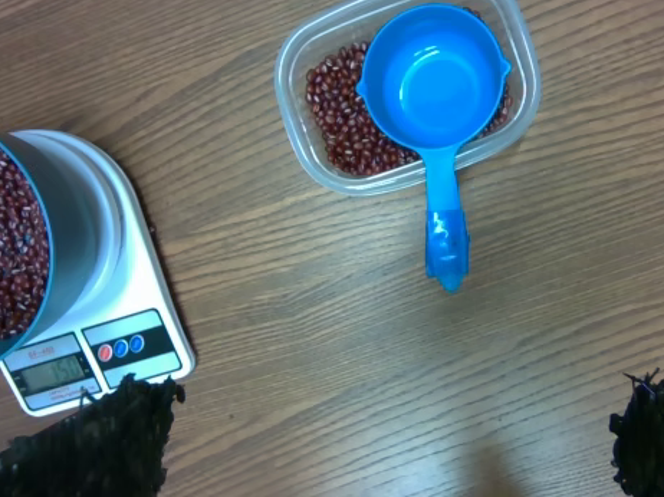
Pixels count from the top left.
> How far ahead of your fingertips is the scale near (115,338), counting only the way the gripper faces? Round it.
23 cm.
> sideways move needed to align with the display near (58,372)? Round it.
Left 28 cm.
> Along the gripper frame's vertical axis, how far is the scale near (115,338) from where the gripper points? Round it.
Down 16 cm.
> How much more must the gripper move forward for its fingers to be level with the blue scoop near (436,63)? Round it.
27 cm.
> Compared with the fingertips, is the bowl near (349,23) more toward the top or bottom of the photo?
Top.
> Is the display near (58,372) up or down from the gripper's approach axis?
Down.
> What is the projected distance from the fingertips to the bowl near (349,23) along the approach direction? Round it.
25 cm.
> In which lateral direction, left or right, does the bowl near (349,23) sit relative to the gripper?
Left.
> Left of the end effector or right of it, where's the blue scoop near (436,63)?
Right.
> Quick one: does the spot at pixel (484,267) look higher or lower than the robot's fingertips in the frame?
Higher.
